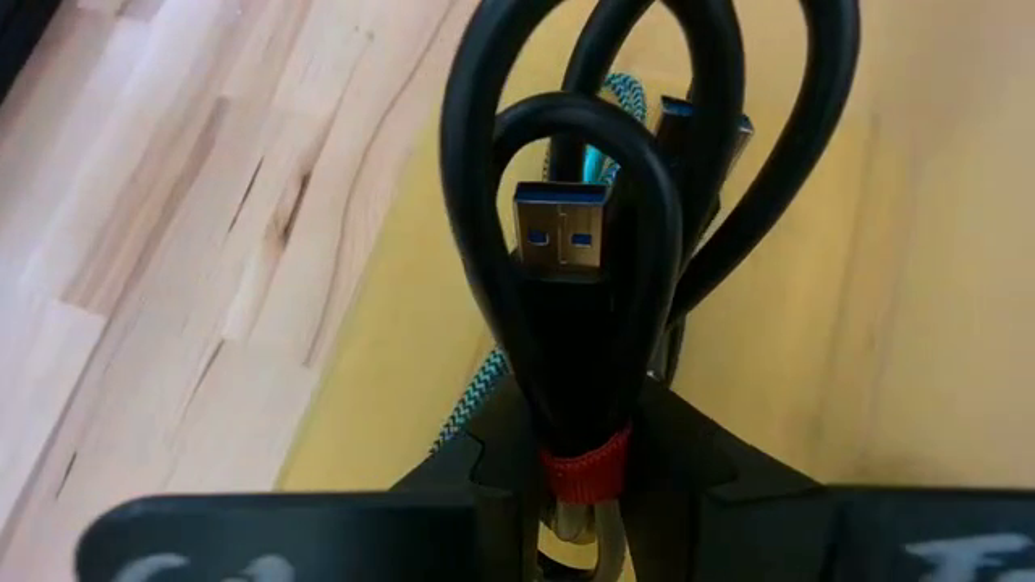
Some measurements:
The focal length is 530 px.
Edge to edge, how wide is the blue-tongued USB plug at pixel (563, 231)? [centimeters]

approx. 1.3 cm

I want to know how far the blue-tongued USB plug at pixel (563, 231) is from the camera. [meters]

approx. 0.080 m

